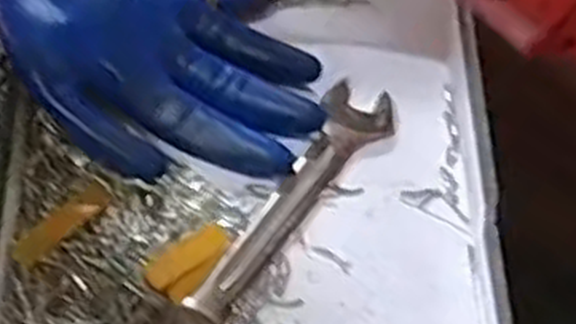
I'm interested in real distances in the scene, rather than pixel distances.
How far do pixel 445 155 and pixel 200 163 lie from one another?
0.127m

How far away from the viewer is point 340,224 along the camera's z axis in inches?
18.58

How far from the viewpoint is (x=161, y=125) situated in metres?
0.472

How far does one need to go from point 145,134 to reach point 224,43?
0.063 meters

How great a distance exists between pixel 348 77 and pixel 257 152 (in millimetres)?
70

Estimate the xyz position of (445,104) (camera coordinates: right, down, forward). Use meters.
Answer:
(0.084, -0.031, 0.514)

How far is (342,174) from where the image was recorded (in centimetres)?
48.2

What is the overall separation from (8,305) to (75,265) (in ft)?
0.114

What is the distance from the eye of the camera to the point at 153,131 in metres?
0.476

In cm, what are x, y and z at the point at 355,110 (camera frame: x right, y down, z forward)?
(3.4, -2.6, 49.3)

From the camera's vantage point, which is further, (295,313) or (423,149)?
(423,149)

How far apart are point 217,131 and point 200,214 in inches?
1.65

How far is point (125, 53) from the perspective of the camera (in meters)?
0.465

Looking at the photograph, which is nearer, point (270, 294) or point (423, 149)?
point (270, 294)

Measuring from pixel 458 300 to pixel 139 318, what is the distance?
0.506ft

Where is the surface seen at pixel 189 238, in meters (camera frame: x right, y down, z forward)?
(-0.048, 0.037, 0.459)

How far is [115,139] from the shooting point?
455 millimetres

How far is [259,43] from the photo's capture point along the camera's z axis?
0.490 metres

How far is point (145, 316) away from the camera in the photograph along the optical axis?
0.434 meters

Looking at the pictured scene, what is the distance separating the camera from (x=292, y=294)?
1.486 feet

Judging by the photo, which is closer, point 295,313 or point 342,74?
point 295,313
